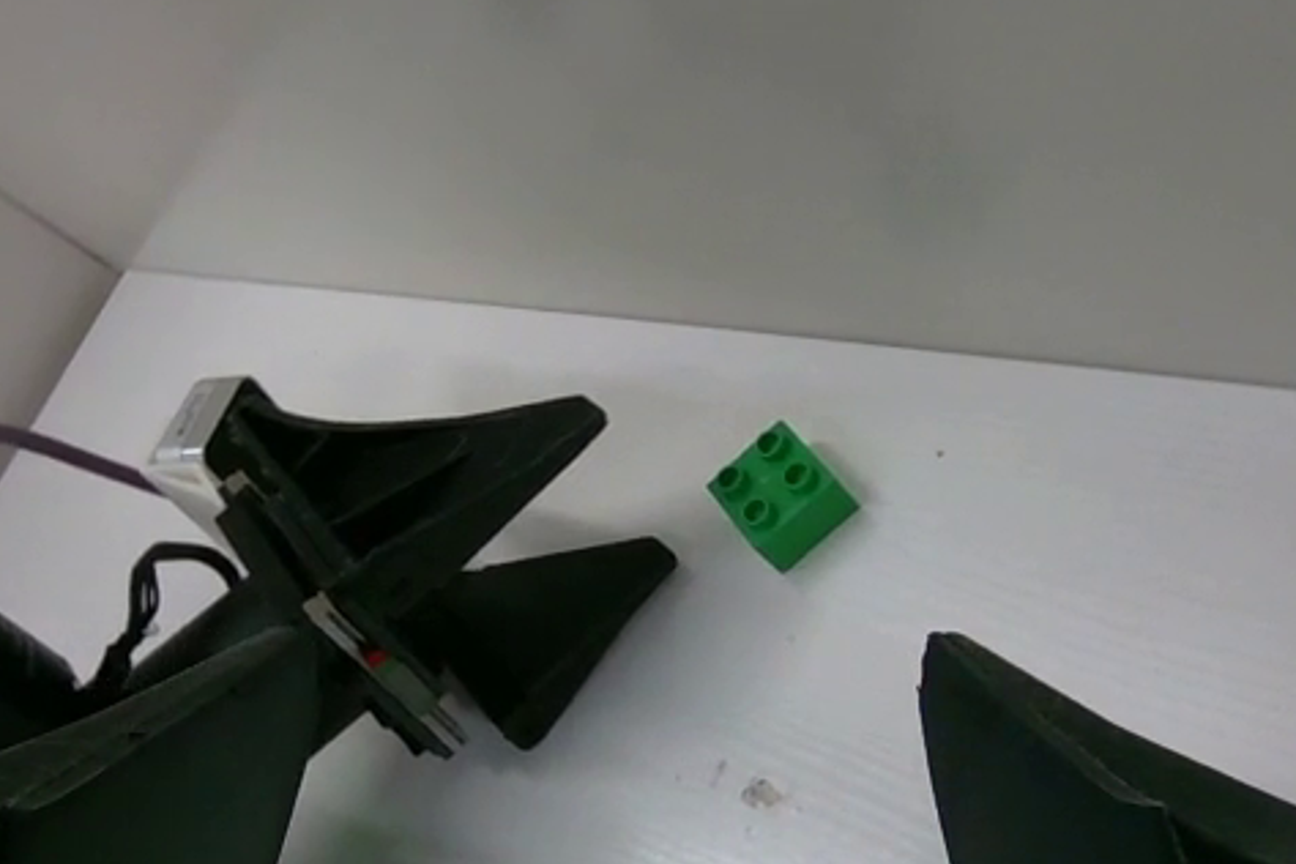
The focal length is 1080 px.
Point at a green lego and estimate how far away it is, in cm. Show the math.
Pixel: (780, 496)
Opposite edges: (744, 454), (819, 540)
Apparent size = √((819 - 744)² + (540 - 454)²) = 114 px
Physical size ≈ 3.6 cm
Depth = focal length × physical size / apparent size = 1080 × 3.6 / 114 = 34.1 cm
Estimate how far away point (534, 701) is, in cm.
33.7
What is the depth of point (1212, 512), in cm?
27.1
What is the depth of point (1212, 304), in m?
0.26
